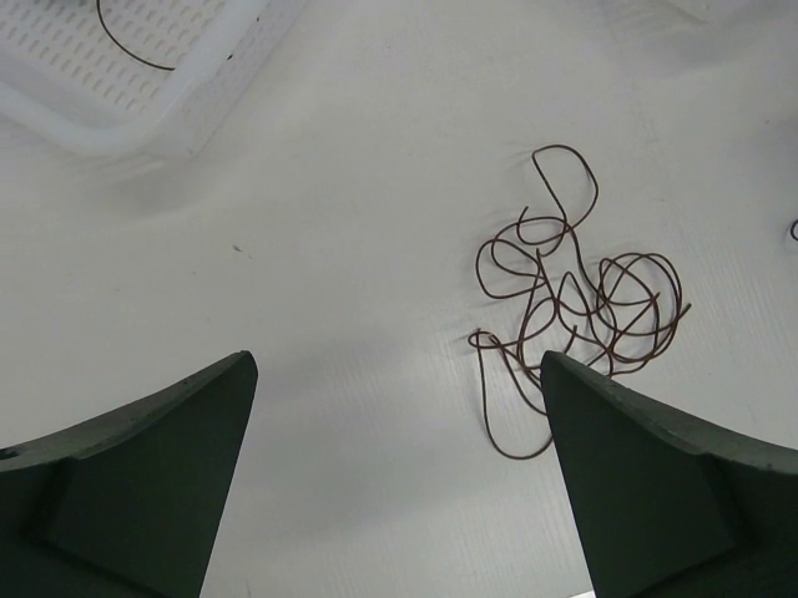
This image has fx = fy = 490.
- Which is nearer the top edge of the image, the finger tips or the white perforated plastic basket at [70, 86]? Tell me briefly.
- The white perforated plastic basket at [70, 86] is nearer the top of the image than the finger tips.
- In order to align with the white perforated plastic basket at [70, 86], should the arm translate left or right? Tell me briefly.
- Hmm, left.
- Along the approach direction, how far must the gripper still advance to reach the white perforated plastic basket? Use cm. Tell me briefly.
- Estimated 26.3cm.
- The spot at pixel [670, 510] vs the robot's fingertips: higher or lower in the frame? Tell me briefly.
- The spot at pixel [670, 510] is lower in the frame.
